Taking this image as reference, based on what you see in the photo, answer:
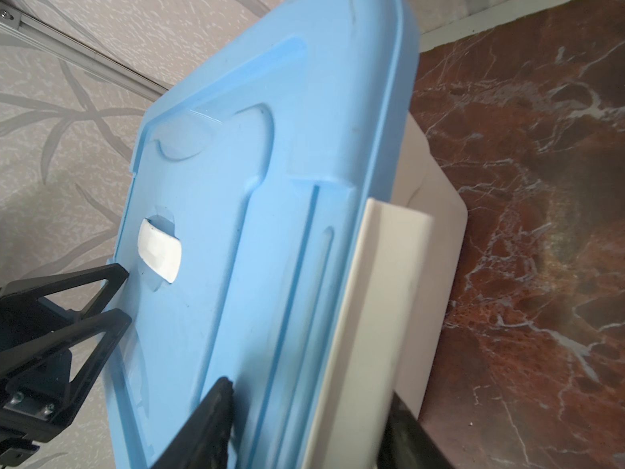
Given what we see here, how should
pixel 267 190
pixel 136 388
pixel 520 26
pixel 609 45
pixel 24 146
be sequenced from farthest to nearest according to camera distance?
pixel 24 146 → pixel 520 26 → pixel 609 45 → pixel 136 388 → pixel 267 190

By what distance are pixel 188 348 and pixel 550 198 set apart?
23.4 cm

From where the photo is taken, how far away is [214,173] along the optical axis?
0.14m

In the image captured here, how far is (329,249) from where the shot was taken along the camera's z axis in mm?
74

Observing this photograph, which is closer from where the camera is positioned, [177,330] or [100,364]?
[177,330]

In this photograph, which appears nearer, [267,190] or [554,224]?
[267,190]

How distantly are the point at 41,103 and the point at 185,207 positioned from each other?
58.7 cm

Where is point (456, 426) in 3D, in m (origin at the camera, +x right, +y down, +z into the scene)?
(0.102, 0.128, 0.198)

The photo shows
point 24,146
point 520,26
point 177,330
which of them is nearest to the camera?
point 177,330

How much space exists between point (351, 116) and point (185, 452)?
88 millimetres

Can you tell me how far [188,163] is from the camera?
167mm

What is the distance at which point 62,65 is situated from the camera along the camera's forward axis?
49.2 centimetres

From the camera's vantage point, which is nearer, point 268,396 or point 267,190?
point 268,396

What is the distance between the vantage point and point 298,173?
0.08m

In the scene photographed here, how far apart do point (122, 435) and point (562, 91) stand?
0.35 meters

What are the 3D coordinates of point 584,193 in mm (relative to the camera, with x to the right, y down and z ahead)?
(167, -24, 177)

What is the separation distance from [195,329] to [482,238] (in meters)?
0.20

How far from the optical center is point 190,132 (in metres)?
0.18

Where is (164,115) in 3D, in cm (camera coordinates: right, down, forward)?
(-13.3, -10.0, 23.4)

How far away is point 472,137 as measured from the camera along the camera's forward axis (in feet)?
0.75

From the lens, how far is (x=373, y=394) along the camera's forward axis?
2.70 inches

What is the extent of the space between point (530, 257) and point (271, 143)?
18.7 cm

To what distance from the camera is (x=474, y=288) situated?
20.6 centimetres
